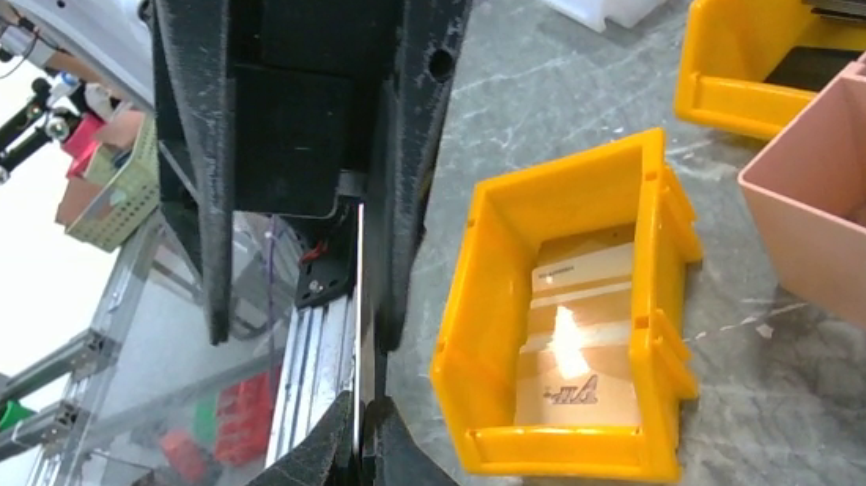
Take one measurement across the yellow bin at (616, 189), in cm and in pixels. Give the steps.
Real span ≈ 18.2 cm
Edges: (561, 473), (572, 156)
Apparent span = √((572 − 561)² + (473 − 156)²) = 317 px
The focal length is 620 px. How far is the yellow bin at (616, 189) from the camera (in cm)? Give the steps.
Distance = focal length × real span ÷ apparent span = 620 × 18.2 ÷ 317 = 35.6 cm
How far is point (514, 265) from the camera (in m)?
0.406
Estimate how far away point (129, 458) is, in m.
0.702
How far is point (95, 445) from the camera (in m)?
0.774
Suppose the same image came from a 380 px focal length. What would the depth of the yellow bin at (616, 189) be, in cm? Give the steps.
Distance = focal length × real span ÷ apparent span = 380 × 18.2 ÷ 317 = 21.8 cm
